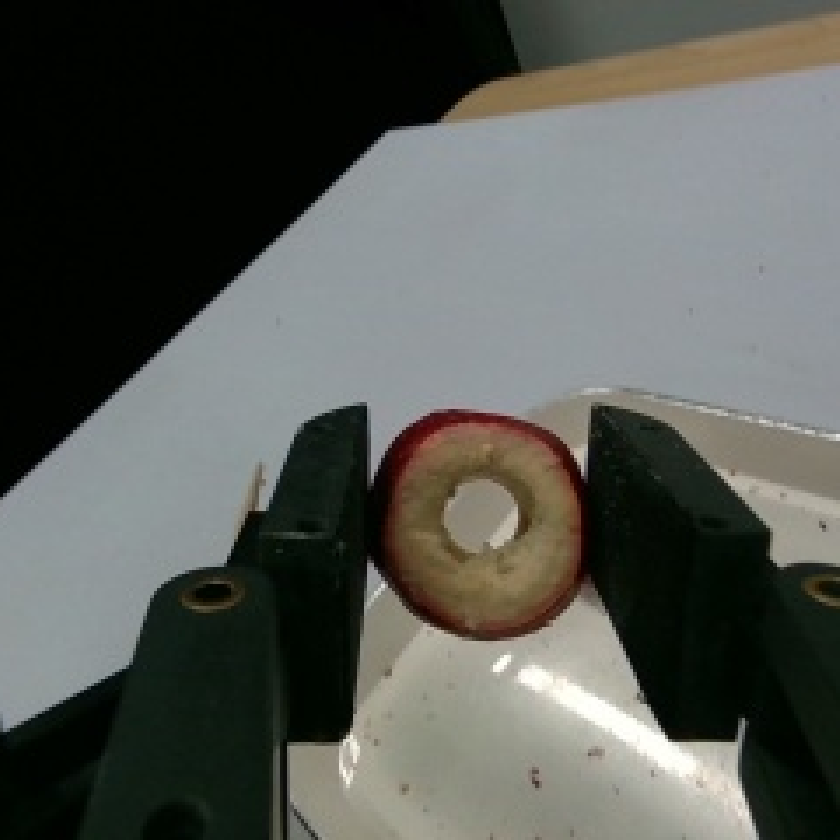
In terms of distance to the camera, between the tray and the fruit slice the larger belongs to the tray.
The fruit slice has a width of 22mm.
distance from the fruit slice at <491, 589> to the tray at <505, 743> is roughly 129mm
